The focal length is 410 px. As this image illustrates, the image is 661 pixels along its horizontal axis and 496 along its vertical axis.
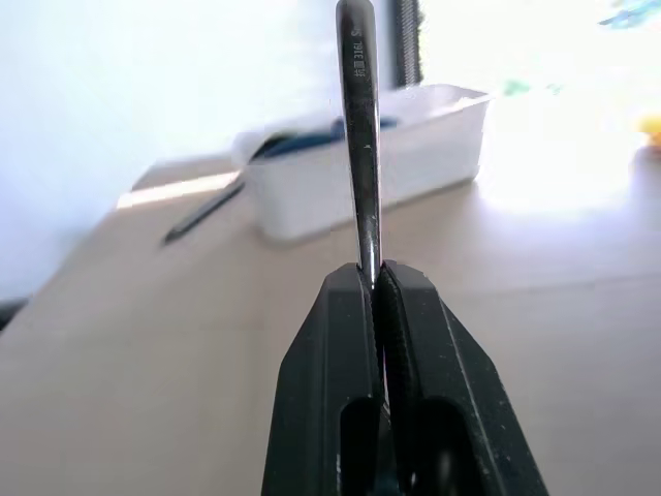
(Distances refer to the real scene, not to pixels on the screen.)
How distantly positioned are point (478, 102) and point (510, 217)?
4.34 inches

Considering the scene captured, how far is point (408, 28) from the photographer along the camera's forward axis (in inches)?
35.76

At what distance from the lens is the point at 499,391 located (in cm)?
6.1

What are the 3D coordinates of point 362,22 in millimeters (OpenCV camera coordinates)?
(5, -48, 86)

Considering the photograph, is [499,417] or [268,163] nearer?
[499,417]

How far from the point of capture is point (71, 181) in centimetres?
77.5

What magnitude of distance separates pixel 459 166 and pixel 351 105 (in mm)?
336

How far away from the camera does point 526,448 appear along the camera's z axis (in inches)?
2.17

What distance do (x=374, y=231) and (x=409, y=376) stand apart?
0.125 feet

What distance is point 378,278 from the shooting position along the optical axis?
9.1 cm

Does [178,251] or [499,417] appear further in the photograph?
[178,251]

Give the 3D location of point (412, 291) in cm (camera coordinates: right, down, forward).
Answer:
(1.4, 0.8, 7.7)

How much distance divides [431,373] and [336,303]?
22 millimetres

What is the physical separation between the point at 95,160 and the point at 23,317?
506 millimetres

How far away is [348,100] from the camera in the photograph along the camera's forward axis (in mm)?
89

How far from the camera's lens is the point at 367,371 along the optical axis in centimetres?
6.1

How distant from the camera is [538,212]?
35.7cm

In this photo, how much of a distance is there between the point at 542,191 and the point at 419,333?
0.373 metres

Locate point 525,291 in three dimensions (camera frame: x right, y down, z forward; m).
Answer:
(0.125, 0.029, 0.271)

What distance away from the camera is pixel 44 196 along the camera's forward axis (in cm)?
77.5
